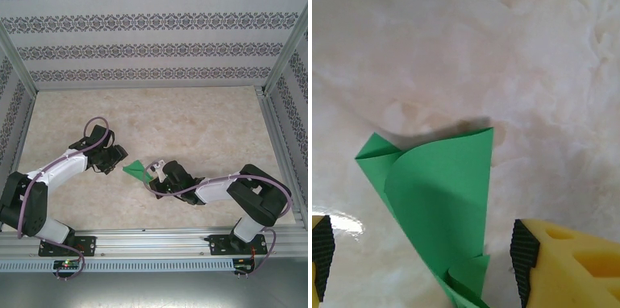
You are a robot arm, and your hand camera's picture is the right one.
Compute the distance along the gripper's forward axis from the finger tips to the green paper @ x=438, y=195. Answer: Looks like 3 inches.
